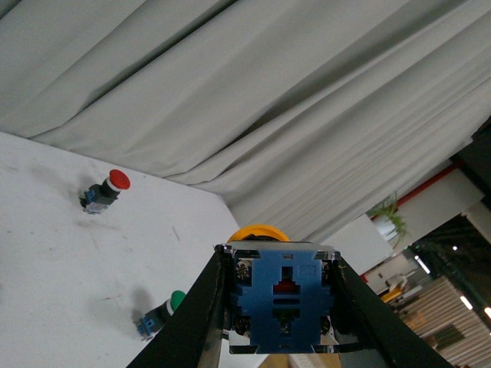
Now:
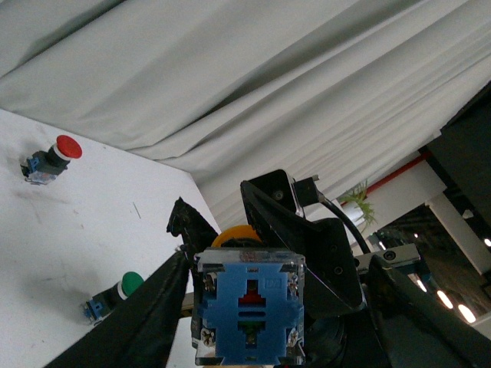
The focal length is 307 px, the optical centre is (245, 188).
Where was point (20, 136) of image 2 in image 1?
[77, 172]
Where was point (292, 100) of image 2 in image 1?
[316, 121]
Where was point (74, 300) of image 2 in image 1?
[129, 318]
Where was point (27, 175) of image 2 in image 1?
[84, 206]
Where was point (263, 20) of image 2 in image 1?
[286, 53]
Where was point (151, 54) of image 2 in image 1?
[187, 92]
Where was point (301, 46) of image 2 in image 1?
[322, 71]
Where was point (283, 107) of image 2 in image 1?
[308, 128]
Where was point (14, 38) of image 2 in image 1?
[77, 92]
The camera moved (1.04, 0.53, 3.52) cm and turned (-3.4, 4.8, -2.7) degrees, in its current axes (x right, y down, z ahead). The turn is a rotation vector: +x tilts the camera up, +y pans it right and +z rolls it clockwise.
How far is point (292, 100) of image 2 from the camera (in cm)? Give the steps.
Match in image 1: (316, 121)
Lens distortion: small
Corrected for the turn = (316, 121) rotated by (3.4, -4.8, 2.7) degrees = (294, 106)
Disparity in y = 106 - 100 = 6 px, too small to triangulate
Depth ≈ 76.9 cm
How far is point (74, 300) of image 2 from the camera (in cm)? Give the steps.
Match in image 1: (129, 318)
Lens distortion: small
Corrected for the turn = (129, 318) rotated by (3.4, -4.8, 2.7) degrees = (96, 295)
Disparity in x = 96 - 74 = 22 px
Pixels from centre = 96 - 245 = -149 px
Depth = (focal length × move right - pixels from centre × move ahead) / disparity = (307 × 1.04 - (-149) × 3.52) / 22 = (319.28 - (-524.48)) / 22 = 843.76 / 22 = 38.4 cm
